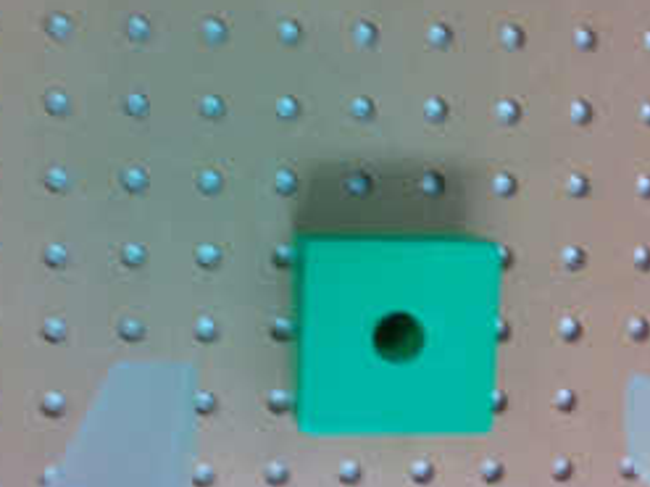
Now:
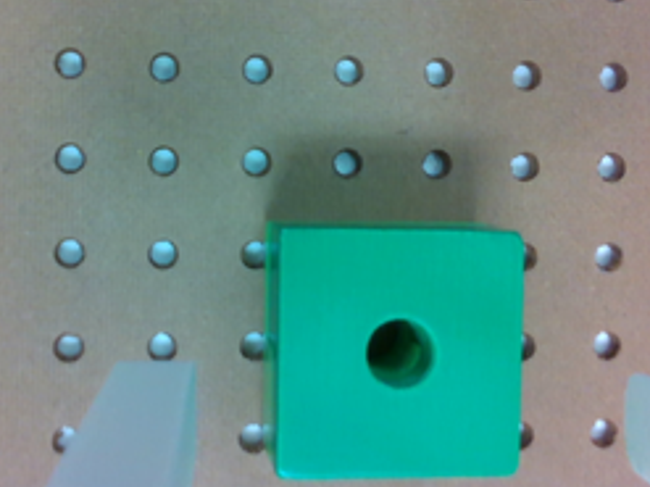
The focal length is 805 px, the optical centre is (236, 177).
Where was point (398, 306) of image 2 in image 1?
[397, 300]
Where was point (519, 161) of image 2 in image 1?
[502, 182]
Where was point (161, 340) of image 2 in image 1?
[207, 325]
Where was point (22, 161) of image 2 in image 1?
[96, 182]
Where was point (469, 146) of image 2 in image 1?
[460, 169]
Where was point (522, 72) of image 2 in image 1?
[506, 108]
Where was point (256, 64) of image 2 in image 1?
[286, 103]
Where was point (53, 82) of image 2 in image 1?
[122, 120]
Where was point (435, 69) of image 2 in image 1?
[433, 107]
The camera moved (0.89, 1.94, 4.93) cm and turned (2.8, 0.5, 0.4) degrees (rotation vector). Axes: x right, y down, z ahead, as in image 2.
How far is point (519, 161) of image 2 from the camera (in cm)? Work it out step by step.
Same point in image 1: (502, 182)
Lens distortion: small
Without the rotation = (502, 182) rotated by (-2.8, -0.5, -0.4) degrees = (495, 219)
Shift in y = 219 − 161 = 58 px
Pixels from centre = 219 − 177 = 42 px
Depth = (focal length × move down − pixels from centre × move ahead) ÷ shift = (805 × 1.94 − 42 × 4.93) ÷ 58 = (1561.7 − 207.06) ÷ 58 = 1354.64 ÷ 58 = 23.4 cm
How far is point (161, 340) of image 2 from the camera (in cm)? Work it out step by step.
Same point in image 1: (207, 325)
Lens distortion: small
Without the rotation = (207, 325) rotated by (-2.8, -0.5, -0.4) degrees = (201, 366)
Shift in x = 201 − 161 = 40 px
Pixels from centre = 201 − 236 = -35 px
Depth = (focal length × move right − pixels from centre × move ahead) ÷ shift = (805 × 0.89 − (-35) × 4.93) ÷ 40 = (716.45 − (-172.55)) ÷ 40 = 889 ÷ 40 = 22.2 cm
